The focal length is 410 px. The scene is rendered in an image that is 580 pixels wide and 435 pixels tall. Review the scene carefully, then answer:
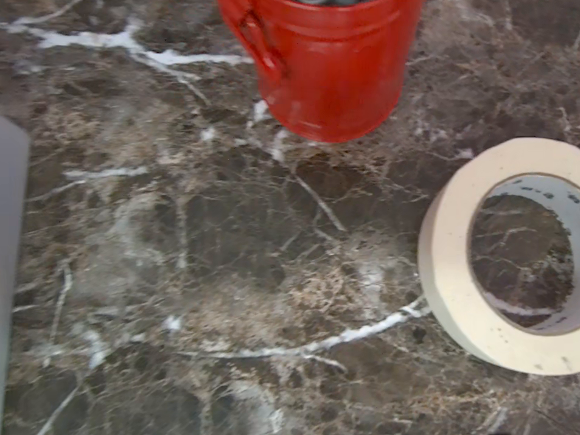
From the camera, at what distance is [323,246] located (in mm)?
244

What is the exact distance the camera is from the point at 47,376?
0.804ft

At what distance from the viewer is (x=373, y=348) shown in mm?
229

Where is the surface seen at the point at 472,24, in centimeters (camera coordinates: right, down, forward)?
(12.4, -12.2, 26.4)

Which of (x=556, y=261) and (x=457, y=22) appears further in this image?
(x=457, y=22)

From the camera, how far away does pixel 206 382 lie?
23.5 centimetres

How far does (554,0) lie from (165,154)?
277 millimetres

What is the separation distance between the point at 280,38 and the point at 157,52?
0.451 feet

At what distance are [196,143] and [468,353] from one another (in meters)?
0.201

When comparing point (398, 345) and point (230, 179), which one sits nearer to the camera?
point (398, 345)

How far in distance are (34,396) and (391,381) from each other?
0.641 ft

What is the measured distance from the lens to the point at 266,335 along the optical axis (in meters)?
0.237

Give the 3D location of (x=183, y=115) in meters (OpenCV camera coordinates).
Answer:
(-0.063, -0.058, 0.269)

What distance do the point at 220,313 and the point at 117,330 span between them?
0.186 ft

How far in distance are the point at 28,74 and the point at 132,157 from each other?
8.3 centimetres

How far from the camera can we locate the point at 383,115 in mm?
245

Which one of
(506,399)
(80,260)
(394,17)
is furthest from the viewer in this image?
(80,260)

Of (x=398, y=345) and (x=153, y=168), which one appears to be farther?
(x=153, y=168)

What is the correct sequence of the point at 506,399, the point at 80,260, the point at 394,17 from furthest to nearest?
the point at 80,260
the point at 506,399
the point at 394,17

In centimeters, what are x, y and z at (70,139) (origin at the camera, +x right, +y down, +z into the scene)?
(-12.9, -4.3, 27.2)

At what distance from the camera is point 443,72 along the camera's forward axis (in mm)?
259

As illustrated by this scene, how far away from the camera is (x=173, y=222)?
256mm

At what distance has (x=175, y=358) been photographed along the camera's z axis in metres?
0.240
